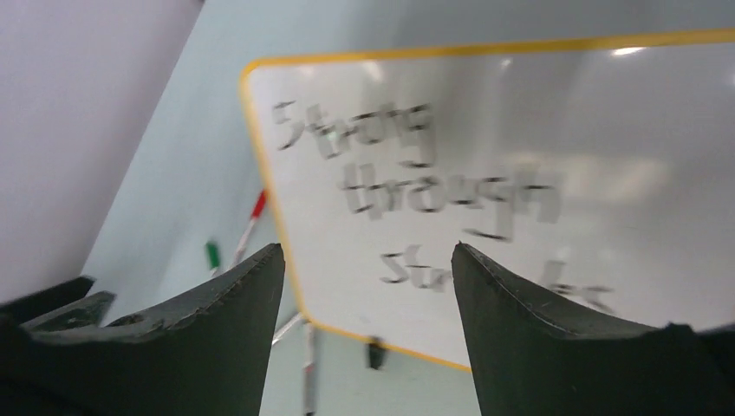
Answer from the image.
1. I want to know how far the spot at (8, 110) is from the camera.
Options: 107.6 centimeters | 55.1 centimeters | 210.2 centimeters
55.1 centimeters
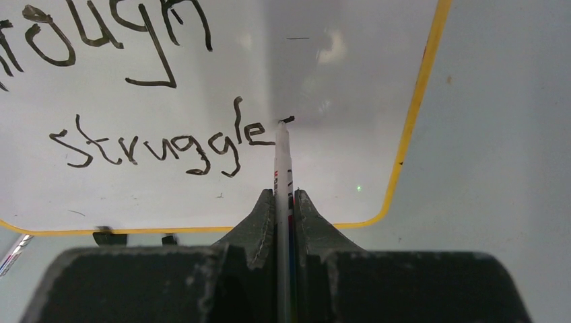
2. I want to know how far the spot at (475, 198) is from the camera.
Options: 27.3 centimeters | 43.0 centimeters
27.3 centimeters
